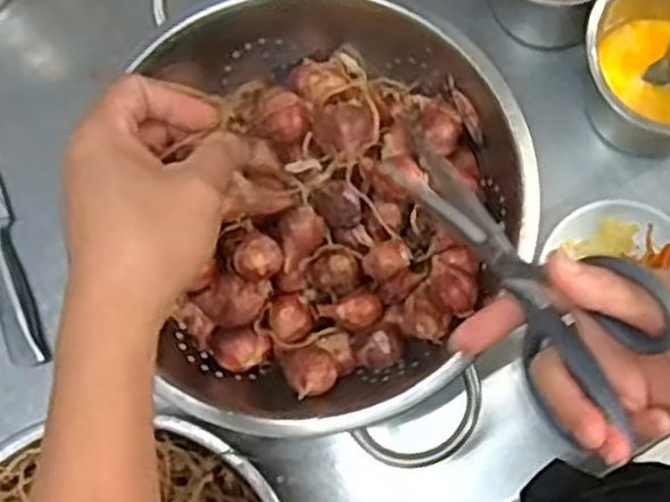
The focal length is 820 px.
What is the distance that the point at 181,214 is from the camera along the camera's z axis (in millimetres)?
396

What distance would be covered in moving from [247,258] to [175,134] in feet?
0.272

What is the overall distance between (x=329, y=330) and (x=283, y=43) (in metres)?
0.194

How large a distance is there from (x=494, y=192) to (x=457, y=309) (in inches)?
3.40

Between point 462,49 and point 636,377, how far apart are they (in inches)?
9.12

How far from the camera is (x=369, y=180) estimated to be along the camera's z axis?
0.513 meters

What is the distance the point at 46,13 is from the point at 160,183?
1.289ft

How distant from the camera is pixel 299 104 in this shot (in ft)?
1.725

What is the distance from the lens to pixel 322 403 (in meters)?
0.524

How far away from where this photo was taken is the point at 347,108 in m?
0.509

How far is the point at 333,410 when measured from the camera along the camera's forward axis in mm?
523

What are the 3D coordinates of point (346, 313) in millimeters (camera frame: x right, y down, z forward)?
(9, 39, 517)

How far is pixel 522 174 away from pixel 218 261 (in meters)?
0.192

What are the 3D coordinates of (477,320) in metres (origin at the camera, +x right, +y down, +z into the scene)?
(0.072, 0.035, 0.404)

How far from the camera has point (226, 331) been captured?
1.704 ft

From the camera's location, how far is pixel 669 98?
556mm

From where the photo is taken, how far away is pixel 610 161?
1.901ft

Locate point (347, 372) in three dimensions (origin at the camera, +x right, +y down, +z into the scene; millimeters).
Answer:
(10, 77, 521)
